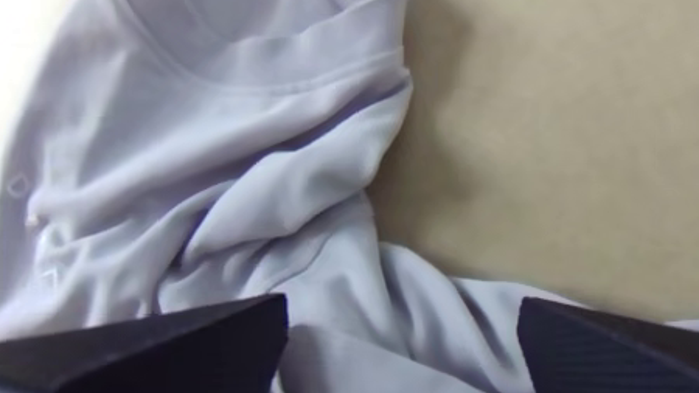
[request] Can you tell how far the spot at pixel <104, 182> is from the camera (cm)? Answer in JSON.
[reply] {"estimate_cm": 18.4}
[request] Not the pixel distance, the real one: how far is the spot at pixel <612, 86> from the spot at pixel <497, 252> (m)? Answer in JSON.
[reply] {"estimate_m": 0.070}
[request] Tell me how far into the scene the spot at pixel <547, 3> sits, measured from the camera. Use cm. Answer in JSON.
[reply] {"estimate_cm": 17.7}
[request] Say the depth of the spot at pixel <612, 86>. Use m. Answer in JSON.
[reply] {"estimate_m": 0.165}
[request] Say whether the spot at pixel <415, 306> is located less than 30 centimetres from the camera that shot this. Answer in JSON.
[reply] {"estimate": true}
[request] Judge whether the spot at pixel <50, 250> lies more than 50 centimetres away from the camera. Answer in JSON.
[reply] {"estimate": false}
